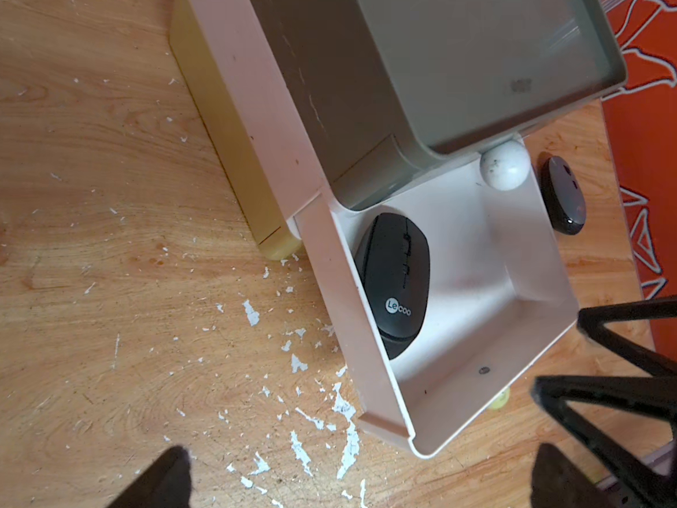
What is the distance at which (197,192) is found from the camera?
320 mm

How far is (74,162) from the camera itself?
0.935 feet

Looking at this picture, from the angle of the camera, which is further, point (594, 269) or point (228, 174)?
point (594, 269)

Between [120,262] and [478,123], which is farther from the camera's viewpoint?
[120,262]

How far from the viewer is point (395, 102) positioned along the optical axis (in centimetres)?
14.6

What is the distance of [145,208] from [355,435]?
246 mm

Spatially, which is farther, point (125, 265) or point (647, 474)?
point (125, 265)

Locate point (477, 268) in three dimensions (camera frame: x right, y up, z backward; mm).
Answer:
(128, -12, -351)

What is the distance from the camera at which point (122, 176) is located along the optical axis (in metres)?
0.298

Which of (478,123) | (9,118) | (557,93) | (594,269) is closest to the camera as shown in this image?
(478,123)

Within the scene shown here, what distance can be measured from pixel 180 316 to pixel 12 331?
96mm

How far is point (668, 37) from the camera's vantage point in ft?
2.073

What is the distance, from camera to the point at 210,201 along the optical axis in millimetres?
323

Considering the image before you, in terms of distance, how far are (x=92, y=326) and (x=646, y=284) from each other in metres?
0.829

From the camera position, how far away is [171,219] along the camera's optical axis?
307 mm

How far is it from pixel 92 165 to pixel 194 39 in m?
0.113

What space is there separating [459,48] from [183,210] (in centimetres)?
23.2

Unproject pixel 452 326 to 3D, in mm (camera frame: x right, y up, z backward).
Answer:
(99, -58, -331)

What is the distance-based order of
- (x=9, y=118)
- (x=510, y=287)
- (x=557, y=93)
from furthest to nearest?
(x=510, y=287)
(x=9, y=118)
(x=557, y=93)

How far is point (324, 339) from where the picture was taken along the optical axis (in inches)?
13.65

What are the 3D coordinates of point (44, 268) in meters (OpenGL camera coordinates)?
(-0.193, -0.009, -0.267)

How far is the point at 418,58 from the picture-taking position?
0.160 metres

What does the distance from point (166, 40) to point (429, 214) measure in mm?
260
